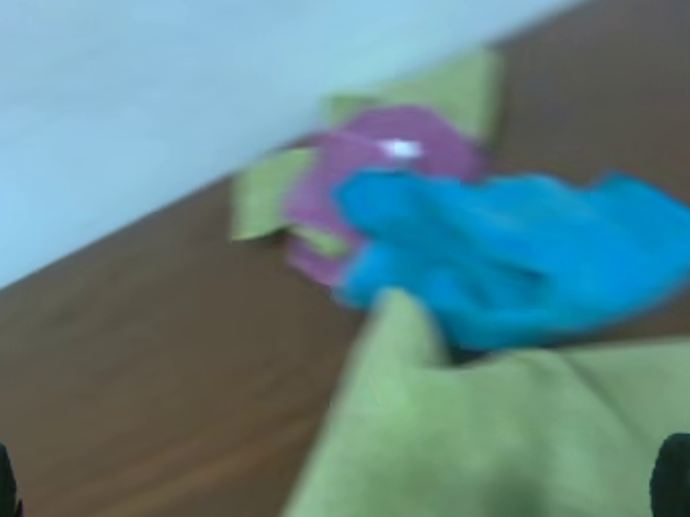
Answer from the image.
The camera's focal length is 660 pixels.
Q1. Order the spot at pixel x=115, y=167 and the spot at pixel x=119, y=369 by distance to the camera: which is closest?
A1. the spot at pixel x=119, y=369

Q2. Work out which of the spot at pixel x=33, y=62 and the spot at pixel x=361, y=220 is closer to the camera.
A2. the spot at pixel x=361, y=220

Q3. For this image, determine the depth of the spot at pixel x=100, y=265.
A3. 58.9 cm

